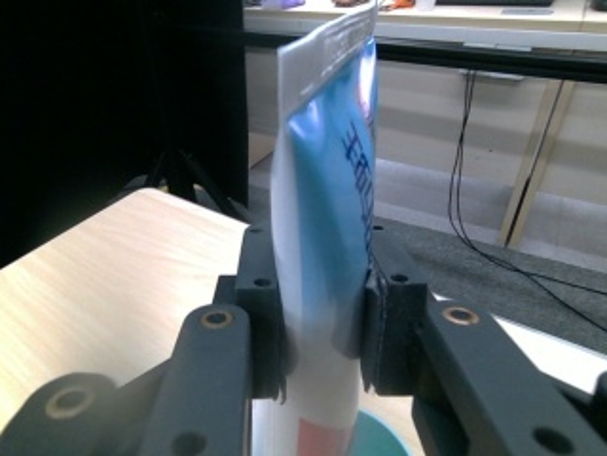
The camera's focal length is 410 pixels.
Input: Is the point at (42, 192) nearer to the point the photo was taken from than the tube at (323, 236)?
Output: No
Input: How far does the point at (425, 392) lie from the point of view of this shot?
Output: 7.6 cm
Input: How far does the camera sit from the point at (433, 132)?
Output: 143.4 cm
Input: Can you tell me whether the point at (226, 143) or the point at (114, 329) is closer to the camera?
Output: The point at (114, 329)
